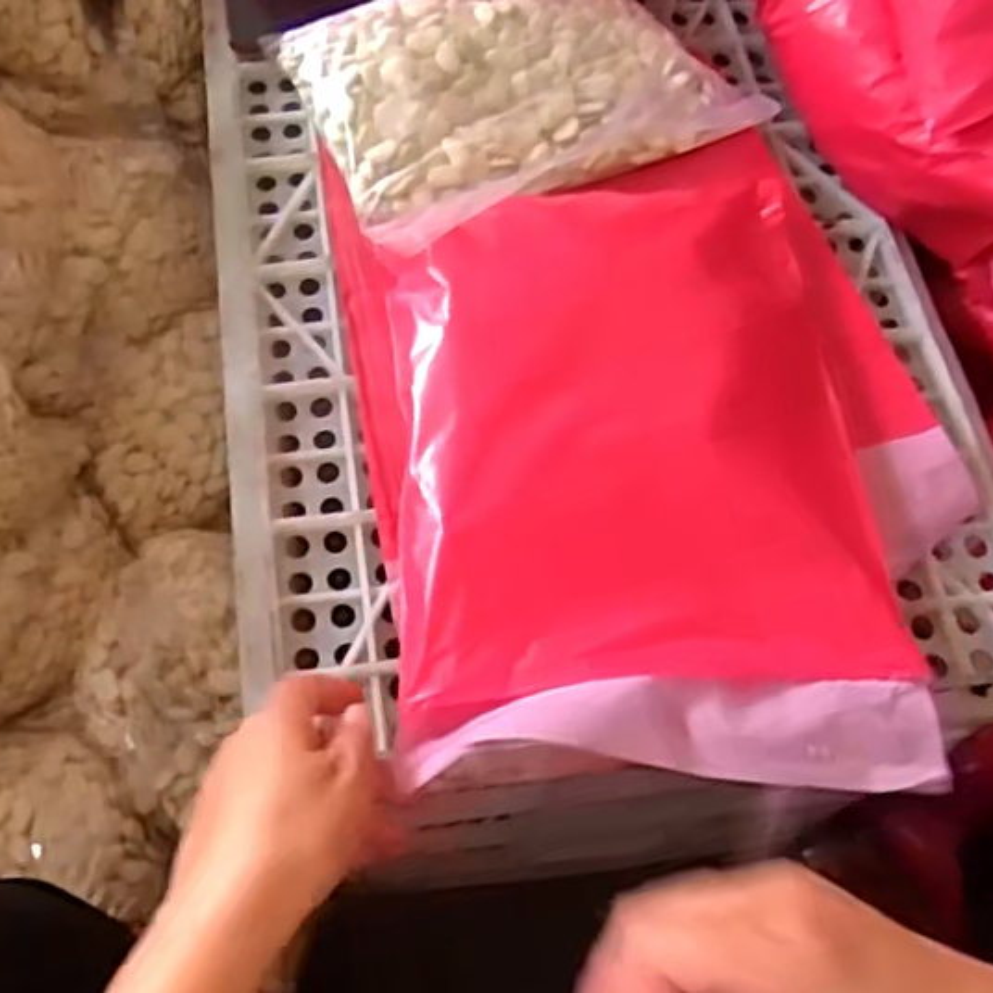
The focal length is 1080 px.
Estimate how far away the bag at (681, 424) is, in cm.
52.4
